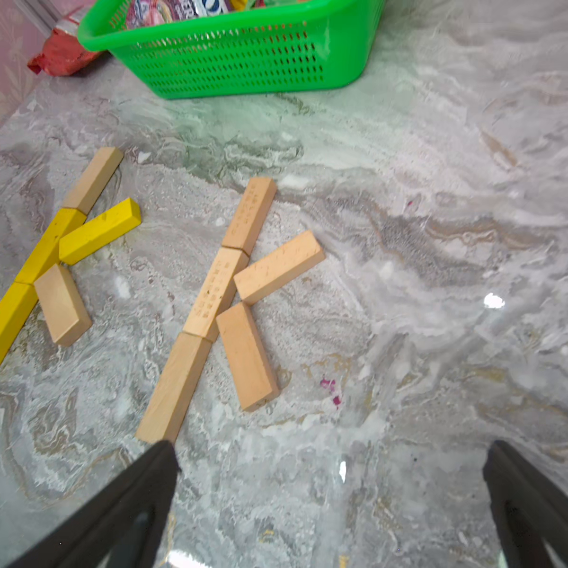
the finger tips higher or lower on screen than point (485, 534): higher
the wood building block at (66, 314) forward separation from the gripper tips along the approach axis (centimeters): 19.1
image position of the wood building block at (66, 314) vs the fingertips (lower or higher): higher
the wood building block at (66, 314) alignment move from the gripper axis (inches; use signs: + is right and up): -9.8, -3.0
